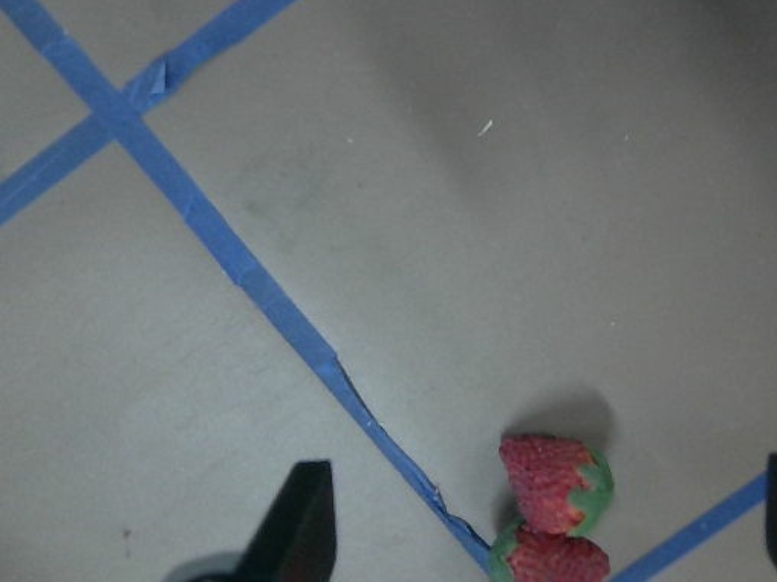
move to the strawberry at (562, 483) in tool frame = right 10mm; down 34mm; forward 65mm
